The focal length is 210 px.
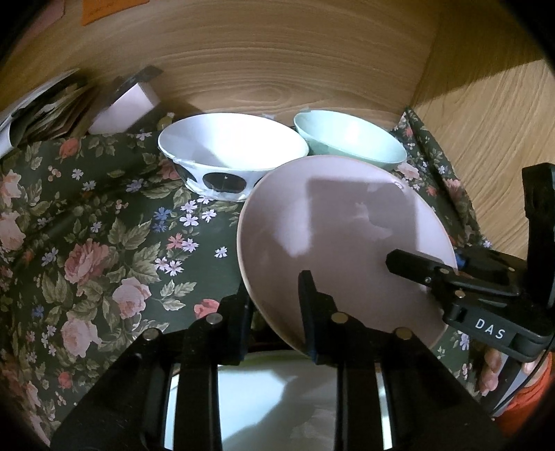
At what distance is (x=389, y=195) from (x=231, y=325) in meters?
0.163

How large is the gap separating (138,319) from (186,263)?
62 millimetres

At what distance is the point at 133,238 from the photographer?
0.160 meters

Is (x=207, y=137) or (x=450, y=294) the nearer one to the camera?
(x=450, y=294)

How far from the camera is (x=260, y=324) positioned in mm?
136

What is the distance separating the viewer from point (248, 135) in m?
0.239

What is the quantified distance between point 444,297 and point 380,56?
1.117ft

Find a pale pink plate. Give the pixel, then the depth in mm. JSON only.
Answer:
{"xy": [340, 239], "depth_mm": 174}

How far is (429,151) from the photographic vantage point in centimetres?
28.1

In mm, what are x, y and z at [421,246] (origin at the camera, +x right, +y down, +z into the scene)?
(121, 19, 148)

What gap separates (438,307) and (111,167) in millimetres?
289

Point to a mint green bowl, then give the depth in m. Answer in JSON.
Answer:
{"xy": [350, 138], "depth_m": 0.286}

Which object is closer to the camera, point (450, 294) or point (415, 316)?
point (450, 294)

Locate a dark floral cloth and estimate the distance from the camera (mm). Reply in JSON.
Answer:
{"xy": [103, 243], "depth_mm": 151}

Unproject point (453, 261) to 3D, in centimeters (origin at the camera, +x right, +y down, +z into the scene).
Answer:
(13.5, 2.9, 12.0)

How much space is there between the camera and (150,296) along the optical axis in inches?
5.36

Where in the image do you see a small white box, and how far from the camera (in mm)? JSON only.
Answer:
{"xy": [121, 107], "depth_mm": 139}

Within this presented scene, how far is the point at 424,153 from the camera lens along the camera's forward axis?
30.4cm

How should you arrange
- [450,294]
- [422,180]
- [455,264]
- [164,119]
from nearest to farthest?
[450,294] → [455,264] → [164,119] → [422,180]

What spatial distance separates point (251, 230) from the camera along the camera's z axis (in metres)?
0.125

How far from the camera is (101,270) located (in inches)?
5.37

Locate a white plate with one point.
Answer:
(277, 398)
